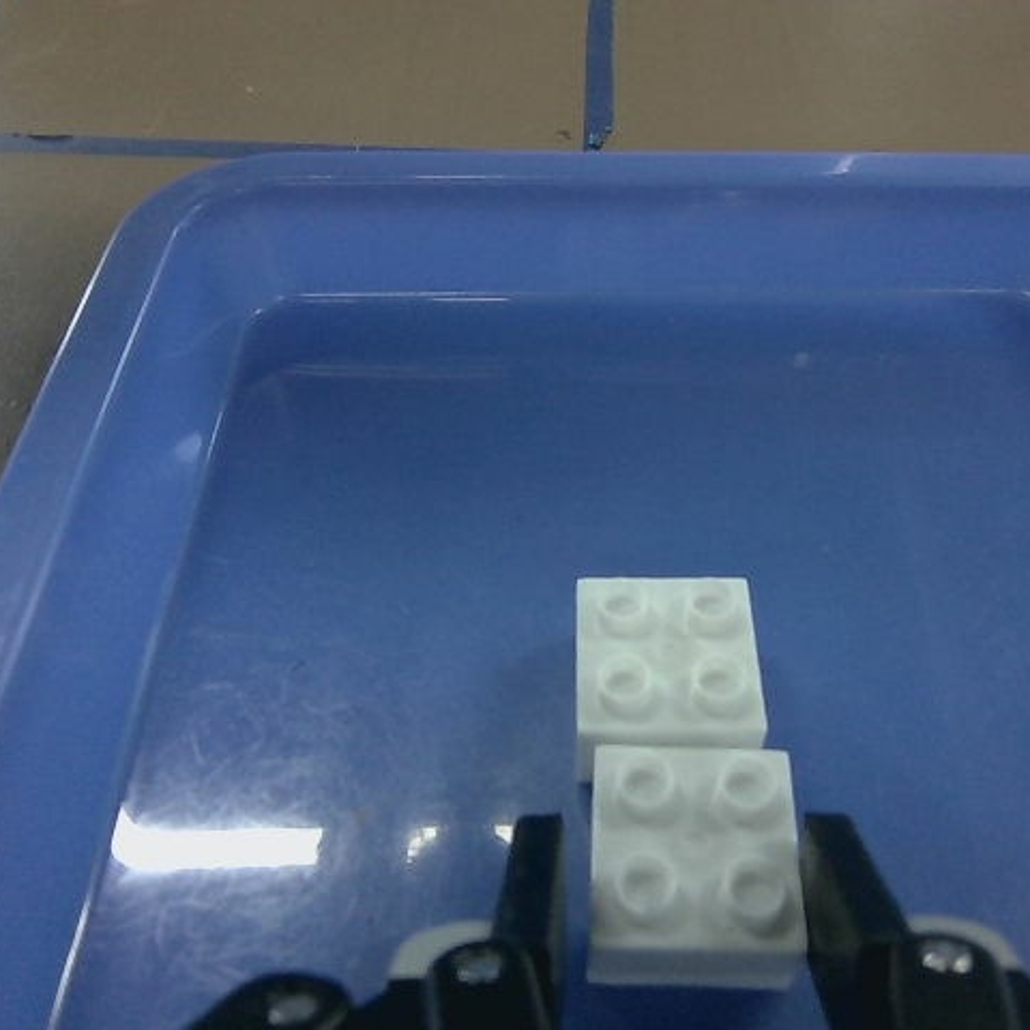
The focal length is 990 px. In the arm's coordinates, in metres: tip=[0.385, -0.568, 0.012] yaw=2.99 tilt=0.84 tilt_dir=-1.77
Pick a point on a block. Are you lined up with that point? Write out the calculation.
Block: at (694, 825)
Going straight down, the gripper lands at: (685, 881)
Gap right in the picture ≈ 0.001 m
Gap up in the picture ≈ 0.003 m
Picture right, in the arm's axes = (cos(yaw), sin(yaw)) = (cos(2.99), sin(2.99)) = (-0.989, 0.151)
Picture up, in the arm's axes = (-sin(yaw), cos(yaw)) = (-0.151, -0.989)
Move = gap right × picture right + gap up × picture up = 0.001 × (-0.989, 0.151) + 0.003 × (-0.151, -0.989) = (-0.001, -0.003) m
Goal = tip + move = (0.385, -0.568) + (-0.001, -0.003) = (0.384, -0.571) m
Length of the move = √((-0.001)² + (-0.003)²) = 0.003 m
Lined up (within 0.02 m)? 0.003 < 0.02, so yes
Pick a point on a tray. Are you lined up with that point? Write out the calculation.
Tray: at (370, 398)
Going straight down, the gripper lands at: (685, 881)
Gap right in the picture ≈ -0.069 m
Gap up in the picture ≈ 0.122 m
Picture right, in the arm's axes = (cos(yaw), sin(yaw)) = (cos(2.99), sin(2.99)) = (-0.989, 0.151)
Picture up, in the arm's axes = (-sin(yaw), cos(yaw)) = (-0.151, -0.989)
Move = gap right × picture right + gap up × picture up = -0.069 × (-0.989, 0.151) + 0.122 × (-0.151, -0.989) = (0.050, -0.131) m
Goal = tip + move = (0.385, -0.568) + (0.050, -0.131) = (0.435, -0.699) m
Length of the move = √(0.050² + (-0.131)²) = 0.140 m
Lined up (within 0.02 m)? 0.140 ≥ 0.02, so no
